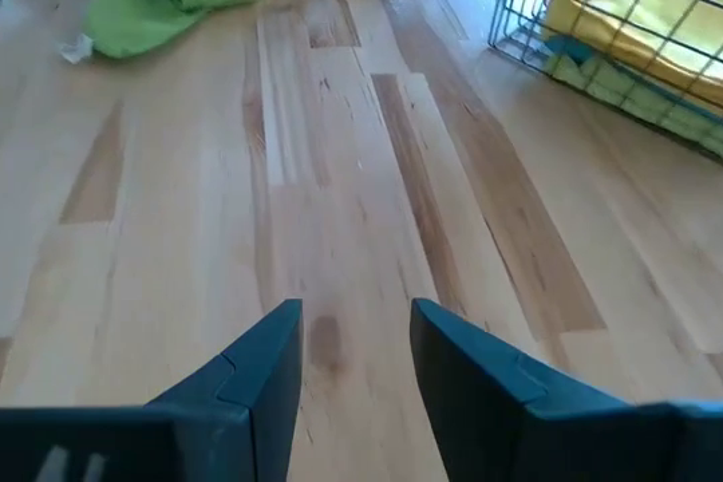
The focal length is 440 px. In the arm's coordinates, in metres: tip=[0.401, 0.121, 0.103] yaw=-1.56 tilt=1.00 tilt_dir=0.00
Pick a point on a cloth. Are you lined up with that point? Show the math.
Cloth: pixel (648, 105)
Going straight down, the gripper lands at: (338, 427)
Offset right in the image ≈ 0.237 m
Offset up in the image ≈ 0.223 m
Image right, in the arm's axes = (cos(yaw), sin(yaw)) = (cos(-1.56), sin(-1.56)) = (0.011, -1.000)
Image up, in the arm's axes = (-sin(yaw), cos(yaw)) = (1.000, 0.011)
Move = offset right × image right + offset up × image up = 0.237 × (0.011, -1.000) + 0.223 × (1.000, 0.011) = (0.226, -0.235) m
Target = tip + move = (0.401, 0.121) + (0.226, -0.235) = (0.627, -0.114) m
Length of the move = √(0.226² + (-0.235)²) = 0.326 m
Lined up (within 0.02 m)? 0.326 ≥ 0.02, so no
